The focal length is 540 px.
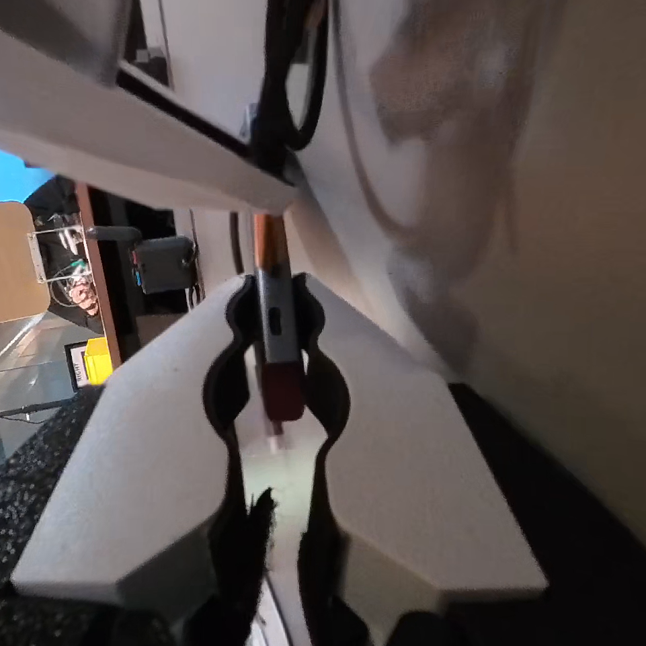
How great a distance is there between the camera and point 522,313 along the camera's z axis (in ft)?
0.29

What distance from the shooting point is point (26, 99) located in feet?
0.23

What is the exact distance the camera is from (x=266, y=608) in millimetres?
404

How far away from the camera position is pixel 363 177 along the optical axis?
0.13 meters

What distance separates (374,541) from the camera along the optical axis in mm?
69

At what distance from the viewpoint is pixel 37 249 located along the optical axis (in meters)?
1.53

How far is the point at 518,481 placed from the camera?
0.08 metres

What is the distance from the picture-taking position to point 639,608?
65 mm

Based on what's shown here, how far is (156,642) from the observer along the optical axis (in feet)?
0.18
